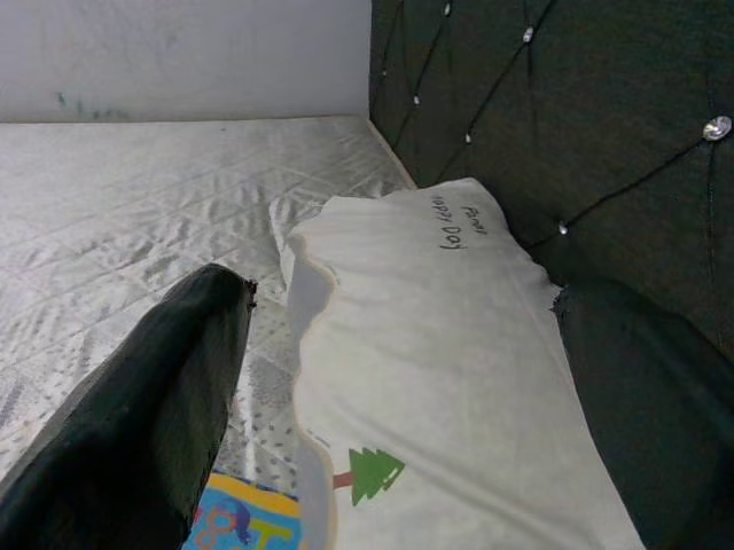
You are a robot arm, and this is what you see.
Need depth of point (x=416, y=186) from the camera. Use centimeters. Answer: approximately 100.3 cm
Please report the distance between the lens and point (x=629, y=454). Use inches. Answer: approximately 3.1 in
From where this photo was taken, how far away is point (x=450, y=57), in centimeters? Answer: approximately 78.4 cm
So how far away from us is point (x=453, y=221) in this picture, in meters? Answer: approximately 0.556 m
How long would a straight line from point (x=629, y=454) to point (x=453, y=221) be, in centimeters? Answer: approximately 49.0 cm
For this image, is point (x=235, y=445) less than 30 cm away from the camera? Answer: no
